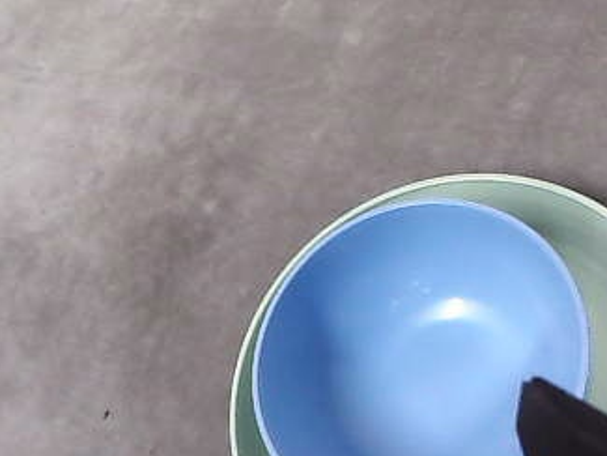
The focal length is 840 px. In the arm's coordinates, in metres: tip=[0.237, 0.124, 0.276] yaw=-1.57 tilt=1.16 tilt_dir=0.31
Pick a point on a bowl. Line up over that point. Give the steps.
Bowl: pixel (409, 357)
Where the gripper would land: below the picture
Gap right in the picture ≈ -0.054 m
Gap up in the picture ≈ 0.140 m
Picture right, in the arm's axes = (cos(yaw), sin(yaw)) = (cos(-1.57), sin(-1.57)) = (0.001, -1.000)
Picture up, in the arm's axes = (-sin(yaw), cos(yaw)) = (1.000, 0.001)
Move = gap right * picture right + gap up * picture up = -0.054 * (0.001, -1.000) + 0.140 * (1.000, 0.001) = (0.140, 0.054) m
New position = tip + move = (0.237, 0.124) + (0.140, 0.054) = (0.377, 0.178) m
Distance to move = sqrt(0.140^2 + 0.054^2) = 0.150 m
Lined up already (within 0.02 m)? 0.150 >= 0.02, so no
